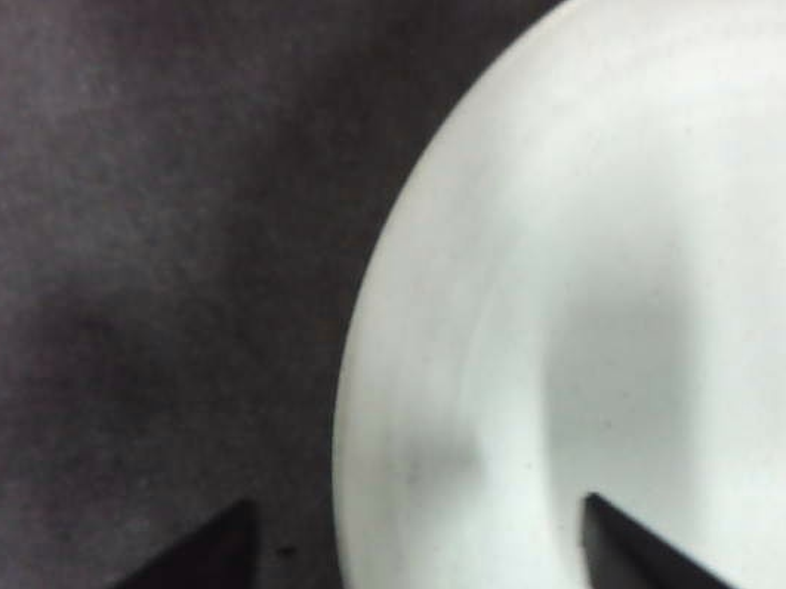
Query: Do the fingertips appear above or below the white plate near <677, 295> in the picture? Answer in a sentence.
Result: In the picture, the fingertips are below the white plate near <677, 295>.
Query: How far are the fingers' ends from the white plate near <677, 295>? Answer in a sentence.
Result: I'd put it at 73 mm.
